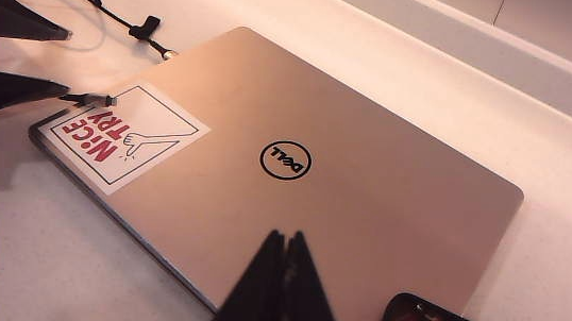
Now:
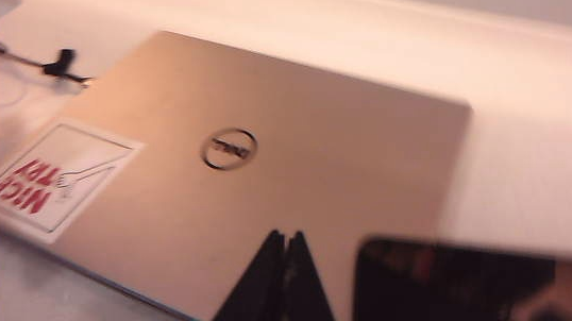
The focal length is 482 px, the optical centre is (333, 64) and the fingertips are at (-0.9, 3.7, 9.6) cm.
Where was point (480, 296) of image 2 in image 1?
out of view
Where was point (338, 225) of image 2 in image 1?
[371, 272]
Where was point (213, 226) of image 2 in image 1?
[256, 228]
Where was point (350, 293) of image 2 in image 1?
out of view
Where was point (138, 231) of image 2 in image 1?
[188, 210]
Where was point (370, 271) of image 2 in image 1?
out of view
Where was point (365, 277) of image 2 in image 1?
out of view
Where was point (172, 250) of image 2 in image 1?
[215, 238]
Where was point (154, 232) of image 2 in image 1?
[202, 215]
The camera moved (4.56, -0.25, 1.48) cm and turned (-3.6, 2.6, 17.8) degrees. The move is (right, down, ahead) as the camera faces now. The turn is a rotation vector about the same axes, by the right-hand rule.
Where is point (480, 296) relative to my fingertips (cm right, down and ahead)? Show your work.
Match in image 1: out of view, so can't triangulate
Depth by eye ~ 27.9 cm
Right of the camera = (x - centre x) * depth / focal length = (480 - 333) * 27.9 / 482 = 8.5 cm
Down from the camera = (y - centre y) * depth / focal length = (296 - 64) * 27.9 / 482 = 13.4 cm
Offset = (right, down, depth) - fingertips = (8.5, 13.4, 27.9) - (-0.9, 3.7, 9.6) = (9.4, 9.7, 18.3) cm
Would closing now pinch that exact spot? no
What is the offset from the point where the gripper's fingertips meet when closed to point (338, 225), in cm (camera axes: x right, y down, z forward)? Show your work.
Match in image 1: (371, 272)
Lens distortion: small
Corrected for the turn = (371, 272) rotated by (3.6, -2.6, -17.8) degrees = (404, 219)
Shift in x = 404 - 338 = 66 px
Pixels from centre = 404 - 333 = 71 px
Depth = (focal length * move right - pixels from centre * move ahead) / shift = (482 * 4.56 - 71 * 1.48) / 66 = (2197.92 - 105.08) / 66 = 2092.84 / 66 = 31.7 cm
Right of the camera = (x - centre x) * depth / focal length = (338 - 333) * 31.7 / 482 = 0.3 cm
Down from the camera = (y - centre y) * depth / focal length = (225 - 64) * 31.7 / 482 = 10.6 cm
Offset = (right, down, depth) - fingertips = (0.3, 10.6, 31.7) - (-0.9, 3.7, 9.6) = (1.2, 6.9, 22.1) cm
Would closing now pinch that exact spot? no
